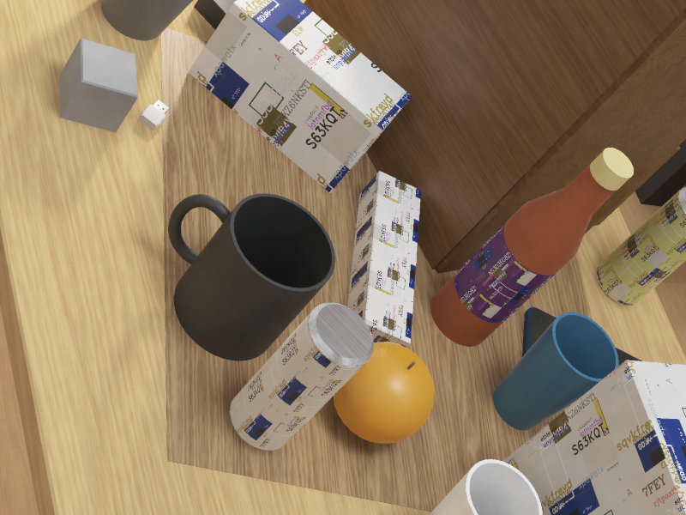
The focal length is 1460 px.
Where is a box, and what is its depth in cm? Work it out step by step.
Pixel: (299, 85)
Edge pixels: (223, 18), (370, 144)
Size in pixels = √((370 − 223)² + (144 − 18)²) = 194 px
Actual size ≈ 16.7 cm
Distance = focal length × actual size / size in pixels = 1460 × 16.7 / 194 = 125.7 cm
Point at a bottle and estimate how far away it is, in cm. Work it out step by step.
Pixel: (525, 253)
Edge pixels: (508, 219), (559, 270)
Size in pixels = √((559 − 508)² + (270 − 219)²) = 72 px
Actual size ≈ 6.0 cm
Distance = focal length × actual size / size in pixels = 1460 × 6.0 / 72 = 121.7 cm
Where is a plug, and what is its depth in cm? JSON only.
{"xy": [153, 115], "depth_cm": 124.1}
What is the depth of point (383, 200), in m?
1.28
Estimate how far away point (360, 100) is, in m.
1.25
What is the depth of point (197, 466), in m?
1.07
